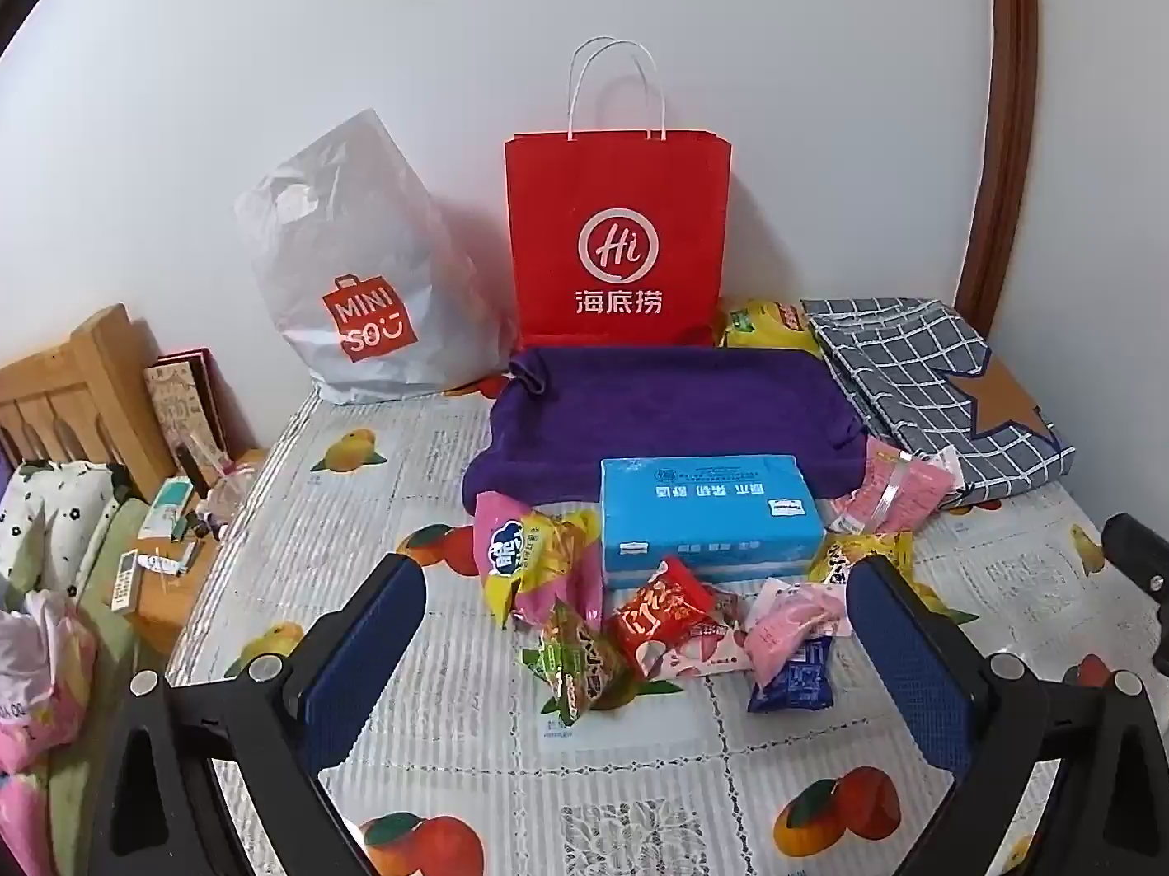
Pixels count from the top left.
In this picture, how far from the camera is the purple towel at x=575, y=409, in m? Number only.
0.529
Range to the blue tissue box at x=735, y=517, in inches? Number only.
13.3
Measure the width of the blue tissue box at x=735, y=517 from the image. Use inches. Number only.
3.7
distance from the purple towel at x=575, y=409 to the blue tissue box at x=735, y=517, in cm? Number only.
24.5
